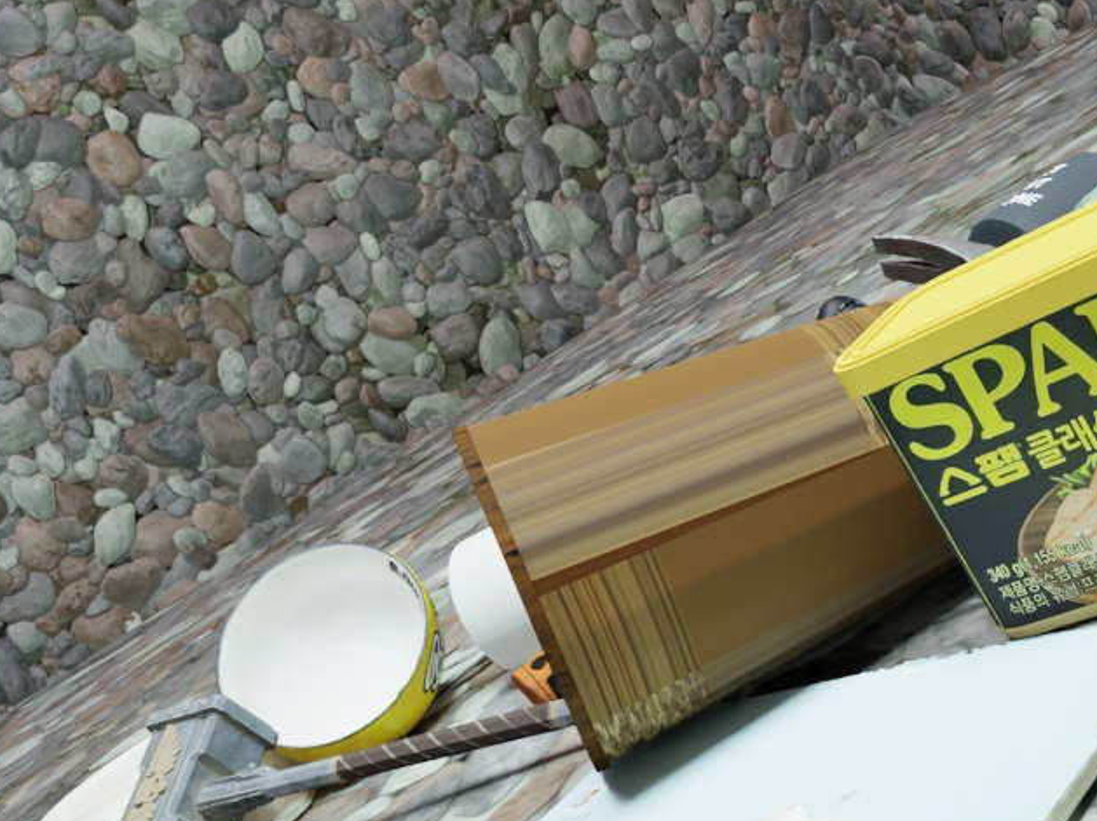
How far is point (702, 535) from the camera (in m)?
0.516
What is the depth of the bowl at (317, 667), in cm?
85.0
